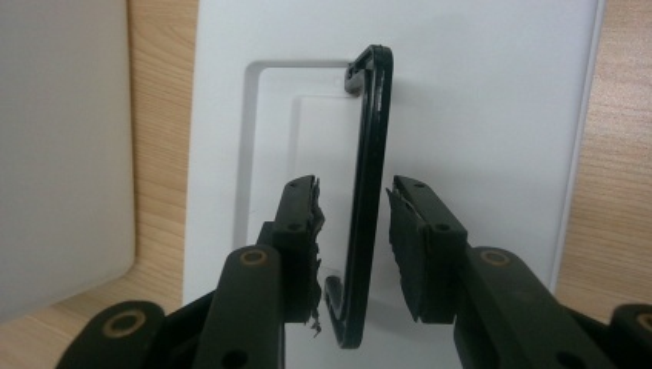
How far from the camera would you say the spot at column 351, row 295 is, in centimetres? approximately 8.9 cm
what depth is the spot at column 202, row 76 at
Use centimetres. approximately 17.3 cm
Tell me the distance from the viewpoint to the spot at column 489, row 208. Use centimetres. approximately 13.6 cm
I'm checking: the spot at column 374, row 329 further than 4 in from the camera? yes
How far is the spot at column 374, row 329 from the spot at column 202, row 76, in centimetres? approximately 15.1 cm
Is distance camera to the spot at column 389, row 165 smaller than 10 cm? no
